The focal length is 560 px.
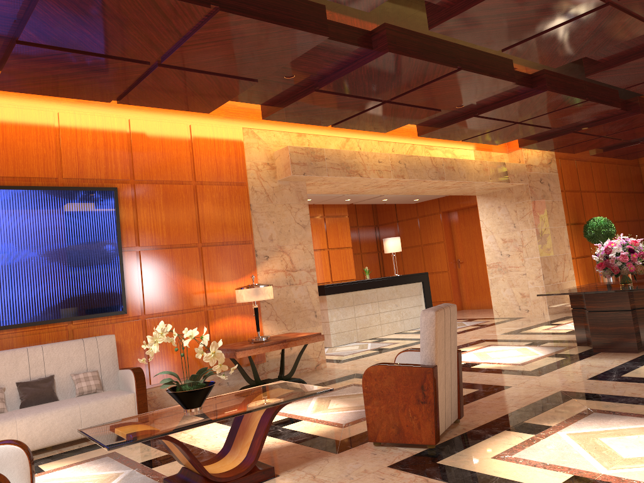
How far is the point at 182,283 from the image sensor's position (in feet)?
22.4

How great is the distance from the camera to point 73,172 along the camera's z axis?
6.21 metres

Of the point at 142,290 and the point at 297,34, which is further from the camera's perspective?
the point at 142,290

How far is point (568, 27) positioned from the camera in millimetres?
5110

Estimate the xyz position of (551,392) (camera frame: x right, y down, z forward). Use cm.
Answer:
(210, 158, 511)

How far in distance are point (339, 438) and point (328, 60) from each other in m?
3.46

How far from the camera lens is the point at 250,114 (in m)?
7.89

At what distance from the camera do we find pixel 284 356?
7.18 meters

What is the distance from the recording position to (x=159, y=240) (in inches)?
264

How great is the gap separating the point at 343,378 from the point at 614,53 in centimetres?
494

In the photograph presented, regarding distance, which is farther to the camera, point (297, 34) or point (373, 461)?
point (297, 34)

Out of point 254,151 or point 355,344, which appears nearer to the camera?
point 254,151

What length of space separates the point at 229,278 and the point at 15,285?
2.48m

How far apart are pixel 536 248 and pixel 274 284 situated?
21.0 feet

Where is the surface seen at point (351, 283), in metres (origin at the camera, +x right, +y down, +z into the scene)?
(0.56, 1.23, 10.63)

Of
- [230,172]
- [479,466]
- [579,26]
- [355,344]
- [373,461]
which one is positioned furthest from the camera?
[355,344]

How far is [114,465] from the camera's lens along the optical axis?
4409 mm

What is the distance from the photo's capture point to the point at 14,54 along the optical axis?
4.37 m

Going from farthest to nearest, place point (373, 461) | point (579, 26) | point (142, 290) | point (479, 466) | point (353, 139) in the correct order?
point (353, 139)
point (142, 290)
point (579, 26)
point (373, 461)
point (479, 466)

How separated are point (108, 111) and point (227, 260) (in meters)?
2.32

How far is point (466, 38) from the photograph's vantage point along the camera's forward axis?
5070mm

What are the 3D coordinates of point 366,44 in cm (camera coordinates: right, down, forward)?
(42, -166, 529)

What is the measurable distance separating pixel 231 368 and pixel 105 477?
1.50m
